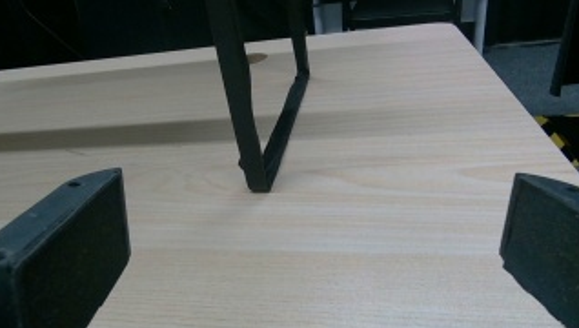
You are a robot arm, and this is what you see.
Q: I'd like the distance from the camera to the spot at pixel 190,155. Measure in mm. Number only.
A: 289
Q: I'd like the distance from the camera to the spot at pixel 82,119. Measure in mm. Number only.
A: 387
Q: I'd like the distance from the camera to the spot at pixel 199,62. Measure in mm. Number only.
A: 510
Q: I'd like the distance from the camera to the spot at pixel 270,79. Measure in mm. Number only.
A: 411
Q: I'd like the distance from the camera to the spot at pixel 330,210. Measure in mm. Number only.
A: 213
